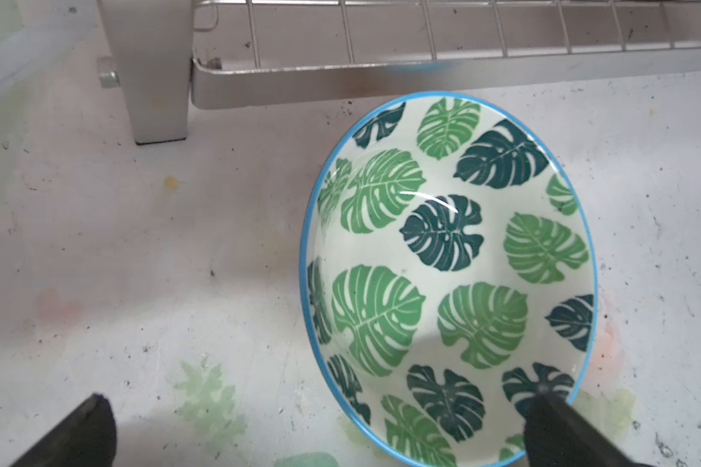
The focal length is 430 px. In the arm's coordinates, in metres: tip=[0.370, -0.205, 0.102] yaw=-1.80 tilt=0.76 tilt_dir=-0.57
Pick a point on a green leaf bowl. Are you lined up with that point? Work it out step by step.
Green leaf bowl: pixel (449, 272)
Spot straight below the gripper: (253, 363)
Offset right in the picture ≈ 0.090 m
Offset up in the picture ≈ 0.034 m
Picture right, in the arm's axes = (cos(yaw), sin(yaw)) = (cos(-1.80), sin(-1.80)) = (-0.227, -0.974)
Picture up, in the arm's axes = (-sin(yaw), cos(yaw)) = (0.974, -0.227)
Move = offset right × picture right + offset up × picture up = 0.090 × (-0.227, -0.974) + 0.034 × (0.974, -0.227) = (0.013, -0.095) m
Goal = tip + move = (0.370, -0.205) + (0.013, -0.095) = (0.383, -0.300) m
Distance to move = √(0.013² + (-0.095)²) = 0.096 m
Lined up (within 0.02 m)? 0.096 ≥ 0.02, so no
